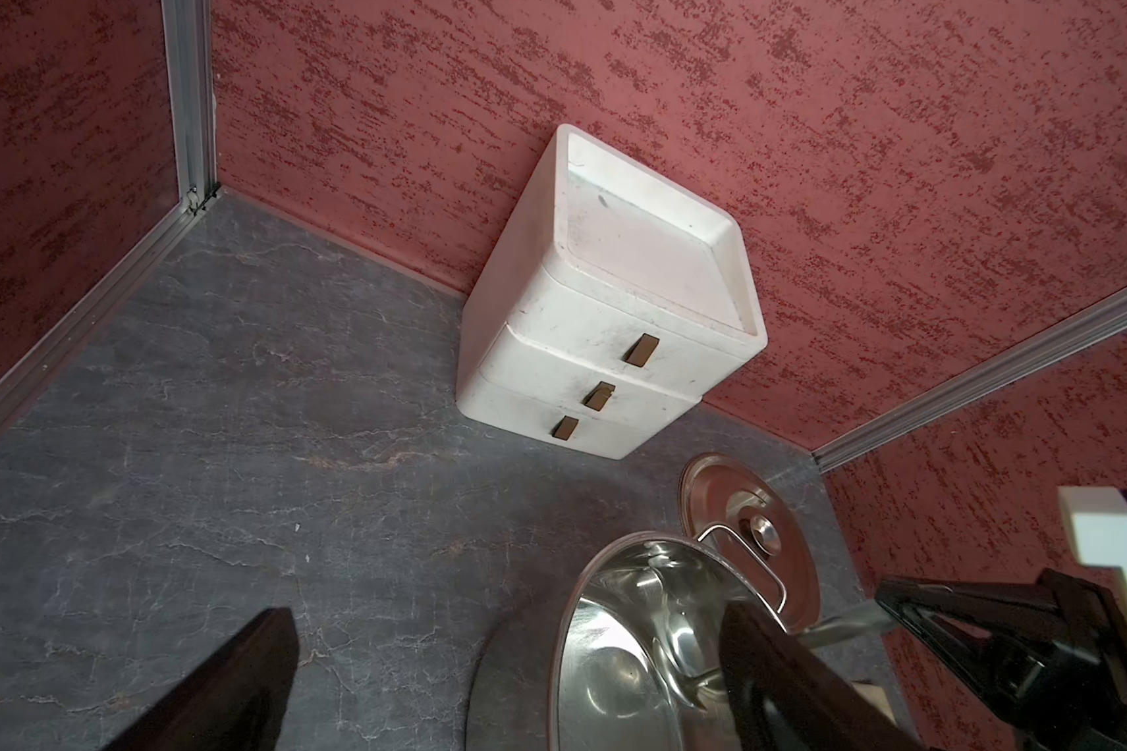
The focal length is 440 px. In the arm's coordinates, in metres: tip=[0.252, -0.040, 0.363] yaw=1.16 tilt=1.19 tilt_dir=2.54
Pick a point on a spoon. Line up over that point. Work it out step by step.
Spoon: at (840, 626)
Going straight down, the gripper lands at: (307, 721)
Gap right in the picture ≈ 0.324 m
Gap up in the picture ≈ 0.048 m
Picture right, in the arm's axes = (cos(yaw), sin(yaw)) = (cos(1.16), sin(1.16)) = (0.399, 0.917)
Picture up, in the arm's axes = (-sin(yaw), cos(yaw)) = (-0.917, 0.399)
Move = gap right × picture right + gap up × picture up = 0.324 × (0.399, 0.917) + 0.048 × (-0.917, 0.399) = (0.085, 0.316) m
Target = tip + move = (0.252, -0.040) + (0.085, 0.316) = (0.337, 0.276) m
Length of the move = √(0.085² + 0.316²) = 0.327 m
Lined up before moving (within 0.02 m)? 0.327 ≥ 0.02, so no
